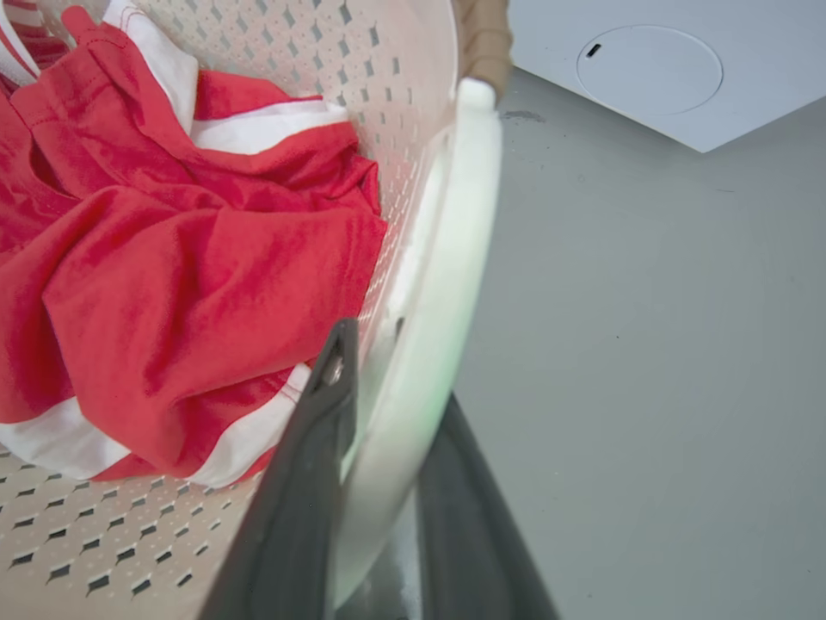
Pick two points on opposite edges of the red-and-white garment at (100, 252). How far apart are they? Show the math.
Real size: about 19.8 cm
Edges: (6, 446), (195, 61)
Size in pixels = sqrt((195 - 6)^2 + (446 - 61)^2) = 429 px
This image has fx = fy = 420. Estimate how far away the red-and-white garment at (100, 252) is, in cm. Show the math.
Distance = focal length * real size / size in pixels = 420 * 19.8 / 429 = 19.4 cm
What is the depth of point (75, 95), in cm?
19.8
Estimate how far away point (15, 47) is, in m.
0.197
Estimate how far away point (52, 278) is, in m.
0.179
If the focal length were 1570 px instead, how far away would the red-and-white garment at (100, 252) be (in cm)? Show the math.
Distance = focal length * real size / size in pixels = 1570 * 19.8 / 429 = 72.5 cm
